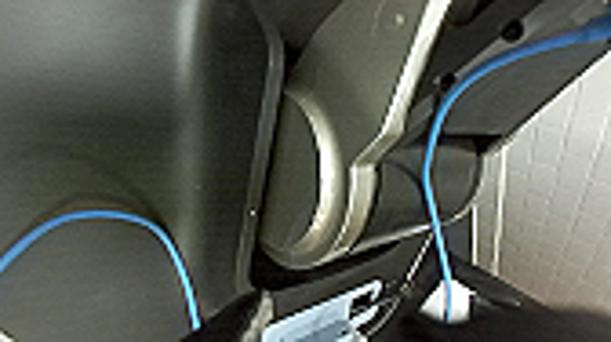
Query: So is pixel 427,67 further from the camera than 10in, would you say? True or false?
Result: false
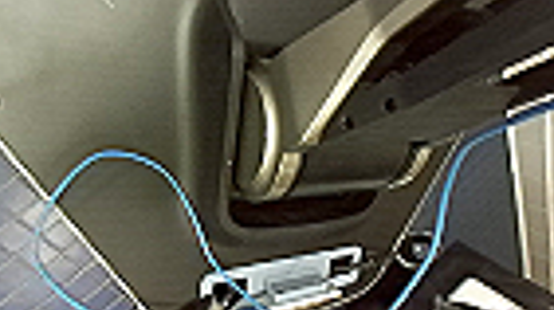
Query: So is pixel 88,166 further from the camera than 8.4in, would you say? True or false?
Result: true
